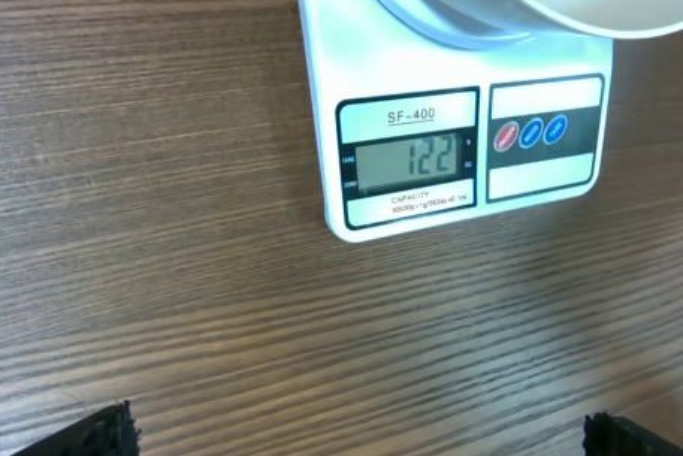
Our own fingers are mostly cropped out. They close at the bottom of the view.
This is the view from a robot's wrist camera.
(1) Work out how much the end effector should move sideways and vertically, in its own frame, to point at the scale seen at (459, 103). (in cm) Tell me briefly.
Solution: The gripper should go 3.9 centimeters right and 4.1 centimeters up.
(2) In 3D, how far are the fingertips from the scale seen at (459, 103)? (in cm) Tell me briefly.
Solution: The gap is 16.2 centimeters.
